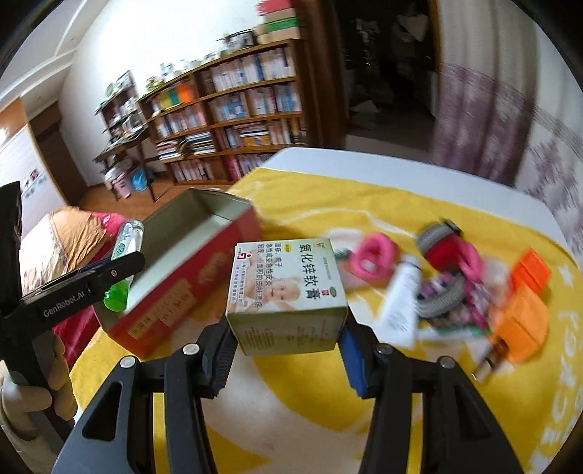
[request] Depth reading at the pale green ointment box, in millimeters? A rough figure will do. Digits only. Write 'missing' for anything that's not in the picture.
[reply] 90
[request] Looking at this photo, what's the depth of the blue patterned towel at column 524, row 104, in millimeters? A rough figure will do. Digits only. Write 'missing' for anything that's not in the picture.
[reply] missing
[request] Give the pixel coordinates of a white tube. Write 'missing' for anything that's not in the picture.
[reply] column 401, row 303
